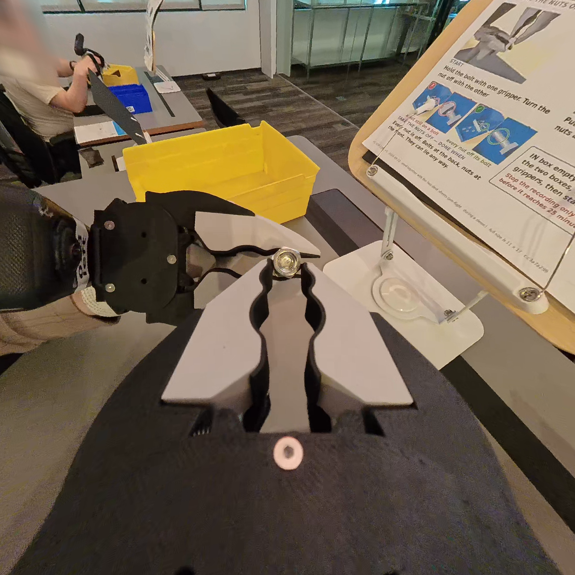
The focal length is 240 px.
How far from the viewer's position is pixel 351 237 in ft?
1.55

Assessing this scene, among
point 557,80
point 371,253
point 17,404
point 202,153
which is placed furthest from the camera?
point 202,153

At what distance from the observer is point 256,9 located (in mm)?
3829

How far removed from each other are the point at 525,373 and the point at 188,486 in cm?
45.7

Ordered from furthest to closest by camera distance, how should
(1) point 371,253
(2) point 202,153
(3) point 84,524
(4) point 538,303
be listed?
1. (2) point 202,153
2. (1) point 371,253
3. (4) point 538,303
4. (3) point 84,524

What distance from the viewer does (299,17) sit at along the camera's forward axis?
4028 millimetres

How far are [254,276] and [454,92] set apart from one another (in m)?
0.31

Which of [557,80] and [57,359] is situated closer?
[557,80]

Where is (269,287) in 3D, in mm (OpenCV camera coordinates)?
(-9, 0, 124)

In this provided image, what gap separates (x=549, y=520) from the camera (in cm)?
24.6

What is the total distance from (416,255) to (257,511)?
0.49 metres

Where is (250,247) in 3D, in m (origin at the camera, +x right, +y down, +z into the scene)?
(-0.026, -0.028, 0.171)

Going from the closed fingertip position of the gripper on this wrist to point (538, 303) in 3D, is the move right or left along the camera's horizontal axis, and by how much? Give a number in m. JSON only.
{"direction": "right", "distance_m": 0.194}

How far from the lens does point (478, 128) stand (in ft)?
0.78

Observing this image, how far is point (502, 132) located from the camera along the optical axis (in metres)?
0.23

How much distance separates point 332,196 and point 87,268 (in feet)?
1.64

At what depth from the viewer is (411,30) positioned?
4.70 metres

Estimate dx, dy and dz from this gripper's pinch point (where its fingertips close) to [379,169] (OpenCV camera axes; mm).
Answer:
(104, -119, 121)

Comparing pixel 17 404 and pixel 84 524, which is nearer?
pixel 84 524

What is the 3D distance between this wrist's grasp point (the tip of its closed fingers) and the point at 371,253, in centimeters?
33.4

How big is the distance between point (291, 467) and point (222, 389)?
2.6 cm

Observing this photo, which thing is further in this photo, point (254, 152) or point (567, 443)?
point (254, 152)

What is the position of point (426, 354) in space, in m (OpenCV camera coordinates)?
(0.196, 0.093, 0.338)

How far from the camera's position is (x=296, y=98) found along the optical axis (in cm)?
378.9

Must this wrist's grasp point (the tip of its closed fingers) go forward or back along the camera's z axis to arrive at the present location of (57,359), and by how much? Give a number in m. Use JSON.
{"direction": "forward", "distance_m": 0.160}

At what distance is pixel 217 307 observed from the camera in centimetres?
9.5

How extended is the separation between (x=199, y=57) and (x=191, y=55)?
13.0 cm
